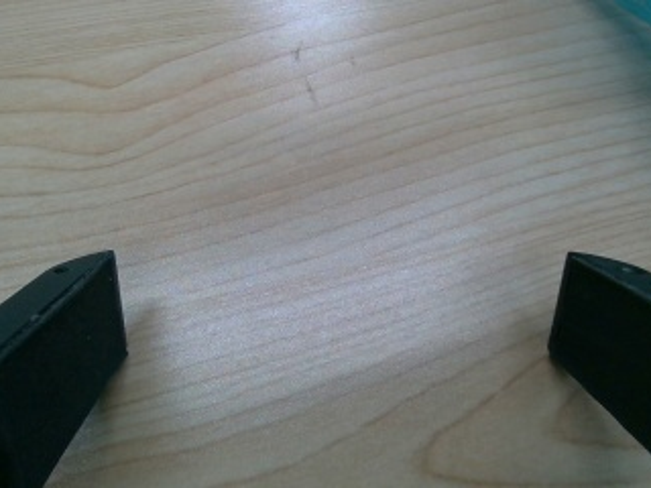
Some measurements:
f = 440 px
| the point at (220, 49) depth | 16 cm. |
| the point at (424, 466) distance from viewpoint | 11 cm. |
| range to the point at (204, 285) | 12 cm. |
| nearest to cam (the point at (247, 358)|the point at (141, 110)) | The point at (247, 358). |
| the point at (1, 198) observed depth | 13 cm. |
| the point at (298, 92) depth estimate | 15 cm. |
| straight-line distance the point at (141, 110) to the point at (220, 49) | 4 cm. |
